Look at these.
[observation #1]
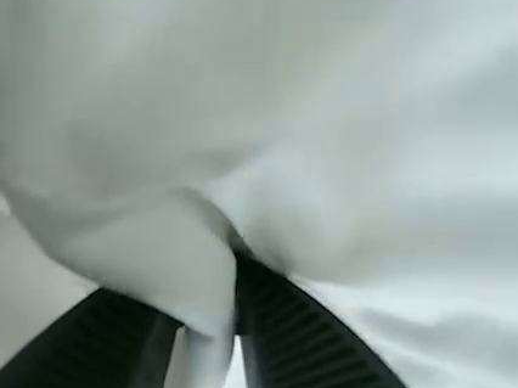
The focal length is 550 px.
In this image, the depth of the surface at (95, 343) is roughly 0.095 m.
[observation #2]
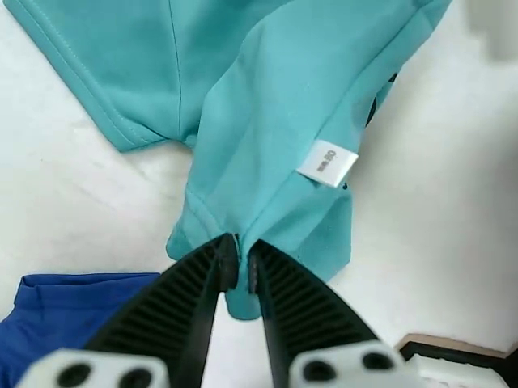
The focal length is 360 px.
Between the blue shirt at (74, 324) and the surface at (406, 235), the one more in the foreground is the surface at (406, 235).
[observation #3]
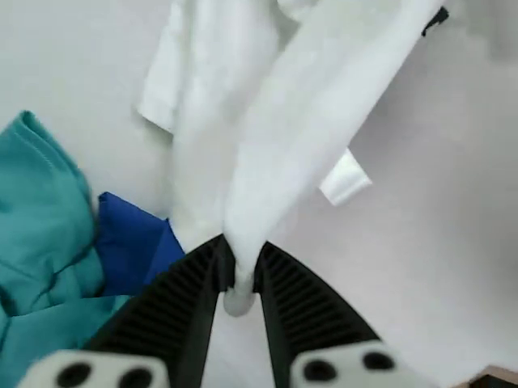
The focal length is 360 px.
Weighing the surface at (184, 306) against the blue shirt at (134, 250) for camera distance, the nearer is the surface at (184, 306).
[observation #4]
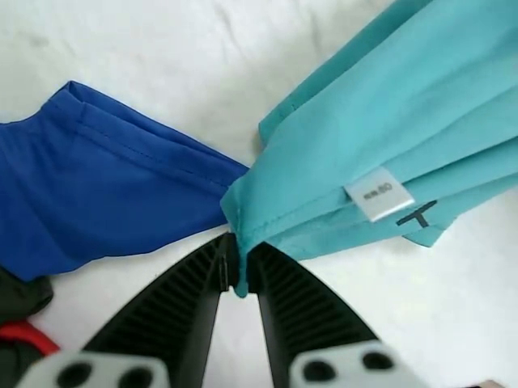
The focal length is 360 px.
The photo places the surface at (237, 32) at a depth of 0.169 m.
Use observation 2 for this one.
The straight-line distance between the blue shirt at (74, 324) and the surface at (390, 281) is 0.215 m.
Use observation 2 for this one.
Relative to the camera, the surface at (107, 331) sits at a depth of 0.085 m.
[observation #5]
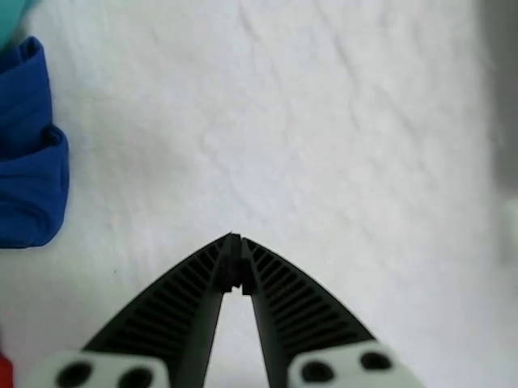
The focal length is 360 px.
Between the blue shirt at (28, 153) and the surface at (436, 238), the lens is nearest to the blue shirt at (28, 153).
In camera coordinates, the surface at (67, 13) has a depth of 0.151 m.
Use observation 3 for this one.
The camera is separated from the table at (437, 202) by 0.214 m.
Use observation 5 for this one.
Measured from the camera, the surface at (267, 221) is 0.173 m away.
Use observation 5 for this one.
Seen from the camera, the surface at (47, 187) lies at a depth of 0.151 m.
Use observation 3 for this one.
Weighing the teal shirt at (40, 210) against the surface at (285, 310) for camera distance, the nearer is the surface at (285, 310).
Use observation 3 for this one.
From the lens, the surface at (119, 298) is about 0.245 m away.
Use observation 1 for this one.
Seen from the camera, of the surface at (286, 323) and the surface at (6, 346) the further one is the surface at (6, 346).
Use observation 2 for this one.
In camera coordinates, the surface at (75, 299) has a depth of 0.254 m.
